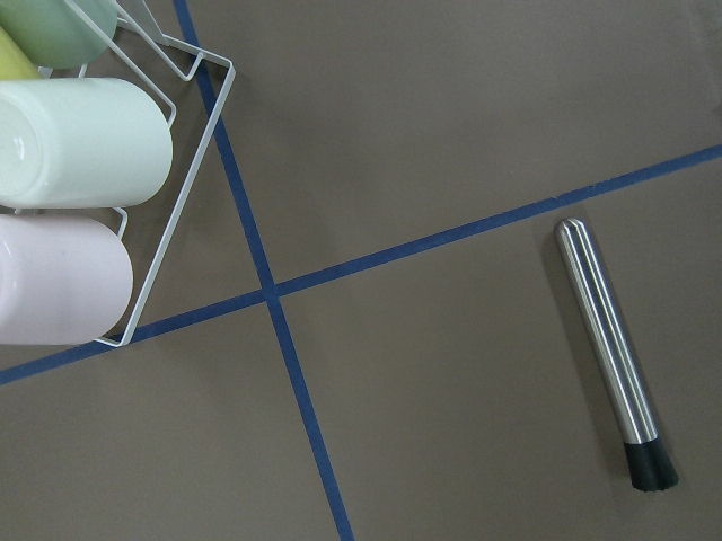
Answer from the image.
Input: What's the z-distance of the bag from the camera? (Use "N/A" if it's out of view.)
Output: N/A
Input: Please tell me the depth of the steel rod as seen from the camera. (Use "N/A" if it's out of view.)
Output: about 398 mm
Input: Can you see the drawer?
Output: no
